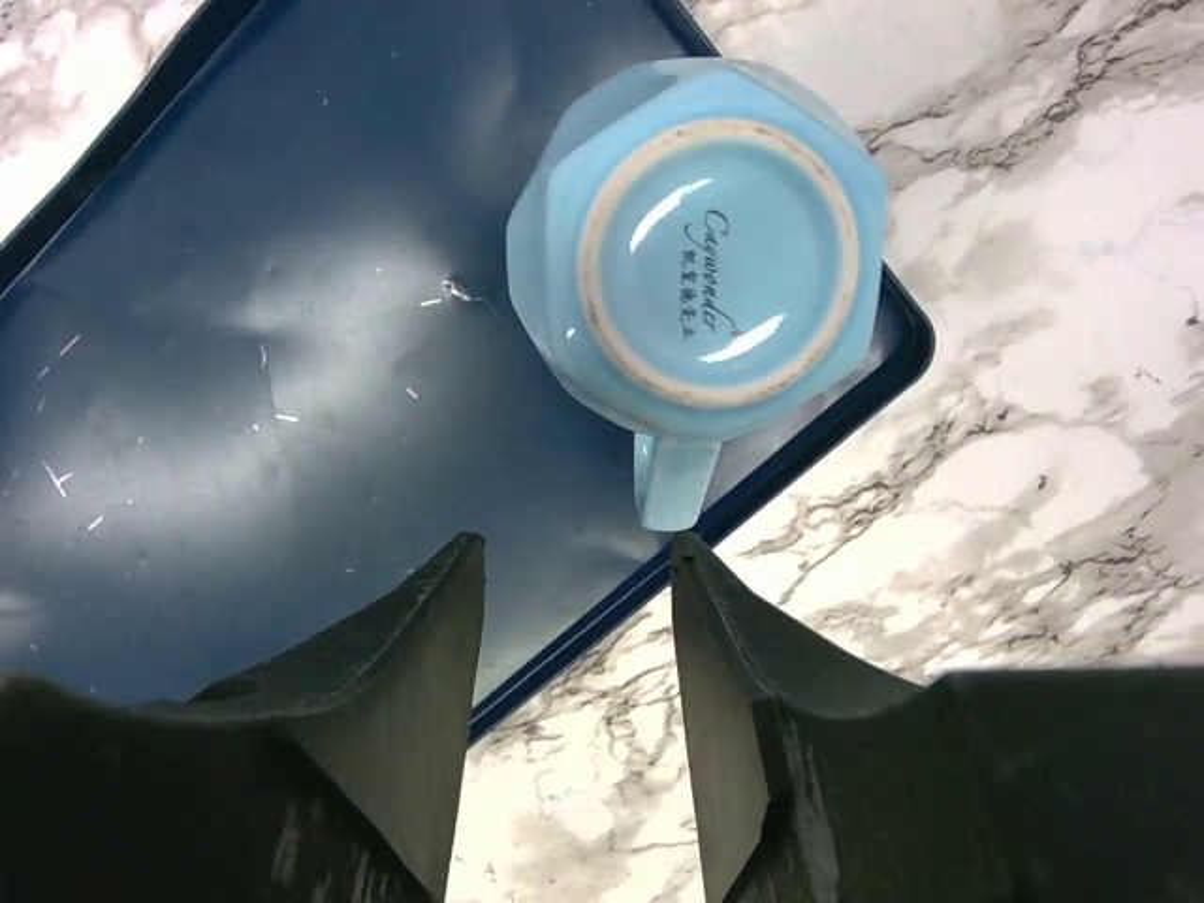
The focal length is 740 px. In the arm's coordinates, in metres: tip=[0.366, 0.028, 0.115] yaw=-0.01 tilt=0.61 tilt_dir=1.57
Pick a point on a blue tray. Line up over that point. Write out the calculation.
Blue tray: pixel (277, 418)
Where the gripper would land: (590, 436)
Error right in the image ≈ -0.103 m
Error up in the image ≈ 0.008 m
Image right, in the arm's axes = (cos(yaw), sin(yaw)) = (cos(-0.01), sin(-0.01)) = (1.000, -0.010)
Image up, in the arm's axes = (-sin(yaw), cos(yaw)) = (0.010, 1.000)
Move = error right × image right + error up × image up = -0.103 × (1.000, -0.010) + 0.008 × (0.010, 1.000) = (-0.103, 0.009) m
New position = tip + move = (0.366, 0.028) + (-0.103, 0.009) = (0.263, 0.037) m
Distance to move = √((-0.103)² + 0.009²) = 0.103 m
Lined up before the move (within 0.02 m)? 0.103 ≥ 0.02, so no
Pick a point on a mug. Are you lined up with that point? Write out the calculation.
Mug: pixel (697, 230)
Where the gripper would land: (590, 436)
Error right in the image ≈ 0.021 m
Error up in the image ≈ 0.062 m
Image right, in the arm's axes = (cos(yaw), sin(yaw)) = (cos(-0.01), sin(-0.01)) = (1.000, -0.010)
Image up, in the arm's axes = (-sin(yaw), cos(yaw)) = (0.010, 1.000)
Move = error right × image right + error up × image up = 0.021 × (1.000, -0.010) + 0.062 × (0.010, 1.000) = (0.022, 0.062) m
New position = tip + move = (0.366, 0.028) + (0.022, 0.062) = (0.388, 0.090) m
Distance to move = √(0.022² + 0.062²) = 0.066 m
Lined up (within 0.02 m)? 0.066 ≥ 0.02, so no
